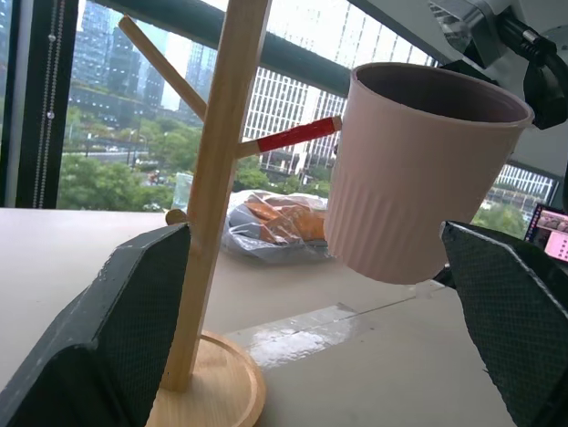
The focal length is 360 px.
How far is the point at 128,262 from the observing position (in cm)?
6.9

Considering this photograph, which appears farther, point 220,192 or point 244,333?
point 244,333

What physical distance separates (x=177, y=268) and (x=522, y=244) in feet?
0.252

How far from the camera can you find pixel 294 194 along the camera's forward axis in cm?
71.9

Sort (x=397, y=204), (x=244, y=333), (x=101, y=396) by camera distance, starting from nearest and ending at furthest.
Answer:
1. (x=101, y=396)
2. (x=397, y=204)
3. (x=244, y=333)

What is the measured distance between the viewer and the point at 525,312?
65 mm

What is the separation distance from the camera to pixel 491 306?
75 mm

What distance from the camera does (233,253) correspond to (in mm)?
555

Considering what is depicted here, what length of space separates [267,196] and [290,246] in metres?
0.101

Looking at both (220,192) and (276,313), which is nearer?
(220,192)

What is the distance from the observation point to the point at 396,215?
0.553 feet

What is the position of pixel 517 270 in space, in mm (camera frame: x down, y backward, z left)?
(11, -68, -45)

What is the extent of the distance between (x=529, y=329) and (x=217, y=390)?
234 millimetres

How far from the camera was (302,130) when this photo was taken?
0.207 metres

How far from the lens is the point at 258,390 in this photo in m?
0.260

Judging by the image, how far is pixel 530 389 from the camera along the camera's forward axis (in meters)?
0.063

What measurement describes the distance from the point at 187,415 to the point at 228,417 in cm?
2.6

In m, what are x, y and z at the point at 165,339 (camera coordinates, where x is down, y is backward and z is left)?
(0.028, -0.078, 0.026)

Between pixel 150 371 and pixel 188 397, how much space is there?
0.648ft

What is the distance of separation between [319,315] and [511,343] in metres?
0.378

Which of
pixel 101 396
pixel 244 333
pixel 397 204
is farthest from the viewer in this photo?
pixel 244 333

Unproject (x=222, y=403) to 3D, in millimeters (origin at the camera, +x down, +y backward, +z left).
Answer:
(129, -241, 41)

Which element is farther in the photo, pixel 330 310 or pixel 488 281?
pixel 330 310
